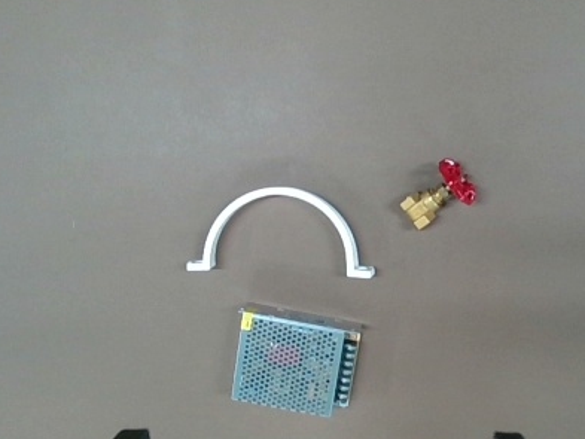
(1) What depth would a depth sensor at the camera report for pixel <338, 6>?
[A] 596 mm
[B] 937 mm
Solution: [A] 596 mm
(2) Find the distance between pixel <158, 238> and the camera.
[A] 1221 mm
[B] 656 mm
Solution: [B] 656 mm
(3) I want to know how far pixel <90, 326> is from the camera.
[A] 386 mm
[B] 681 mm
Solution: [B] 681 mm
(4) how far away is pixel <282, 235> from the camera in this shot
[A] 1258 mm
[B] 2504 mm
[C] 631 mm
Solution: [C] 631 mm
